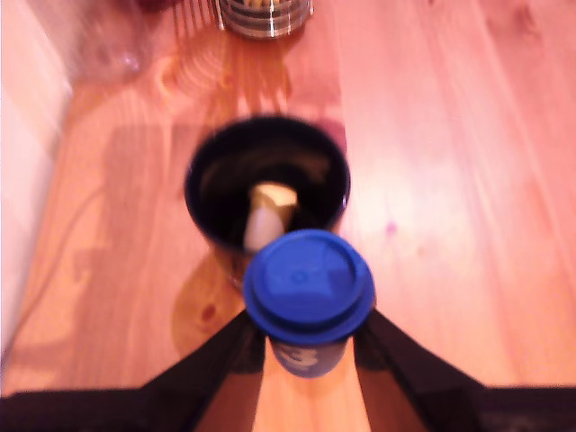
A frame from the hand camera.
Input: Give me the range from the camera to the white wall at pixel (23, 180). I need it in centimeters.
Output: 29.8 centimeters
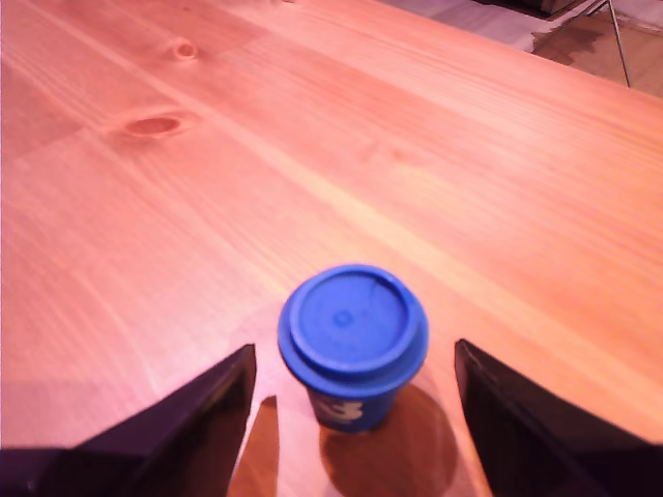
Input: Give me the range from the camera to the small blue coffee capsule at pixel (352, 347). I need it in centimeters.
Output: 10.4 centimeters
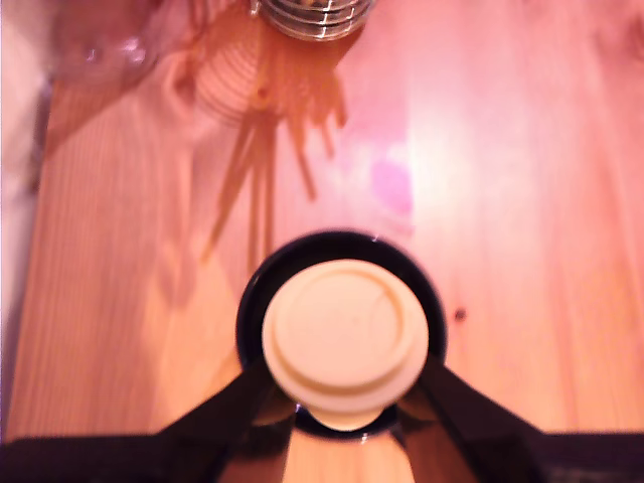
Input: Give me the range from the camera to the spot at (79, 327). I need it in centimeters.
Output: 25.7 centimeters
